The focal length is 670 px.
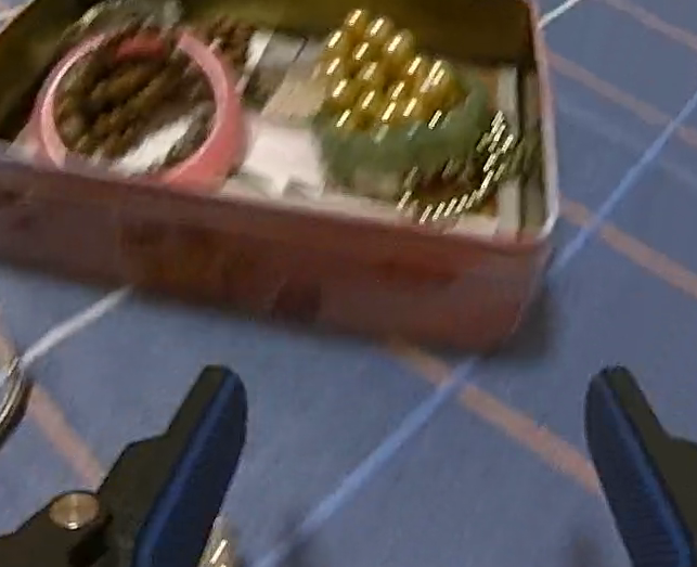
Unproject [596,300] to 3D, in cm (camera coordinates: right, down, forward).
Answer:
(8.3, 0.7, 21.4)

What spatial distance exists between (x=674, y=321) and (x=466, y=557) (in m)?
0.112

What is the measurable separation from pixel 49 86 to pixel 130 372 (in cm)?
11.6

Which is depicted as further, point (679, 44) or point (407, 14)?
point (679, 44)

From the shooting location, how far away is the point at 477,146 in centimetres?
23.1

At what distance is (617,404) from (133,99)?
0.207 m

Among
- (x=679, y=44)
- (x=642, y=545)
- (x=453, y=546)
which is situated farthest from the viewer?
(x=679, y=44)

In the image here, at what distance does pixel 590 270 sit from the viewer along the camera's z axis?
0.222m

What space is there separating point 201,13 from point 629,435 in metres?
0.274

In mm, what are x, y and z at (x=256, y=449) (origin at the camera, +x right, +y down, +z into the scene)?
(-25, 45, 175)

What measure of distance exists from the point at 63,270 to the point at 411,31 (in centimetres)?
18.2

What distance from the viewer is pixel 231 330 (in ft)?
0.650

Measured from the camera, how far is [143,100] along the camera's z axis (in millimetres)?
241

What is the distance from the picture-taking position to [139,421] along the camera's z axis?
17.7 cm

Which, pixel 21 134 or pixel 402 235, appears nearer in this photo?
pixel 402 235

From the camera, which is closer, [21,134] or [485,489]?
[485,489]

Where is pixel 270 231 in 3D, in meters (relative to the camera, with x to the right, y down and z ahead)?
(-0.021, -0.013, 0.173)

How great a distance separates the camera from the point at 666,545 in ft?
0.247

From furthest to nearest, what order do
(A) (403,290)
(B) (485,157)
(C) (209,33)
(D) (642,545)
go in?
(C) (209,33)
(B) (485,157)
(A) (403,290)
(D) (642,545)

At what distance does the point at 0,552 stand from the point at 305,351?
0.414 feet

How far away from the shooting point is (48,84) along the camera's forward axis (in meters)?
0.225

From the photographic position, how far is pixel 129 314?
7.80 inches

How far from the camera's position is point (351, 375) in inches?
7.55
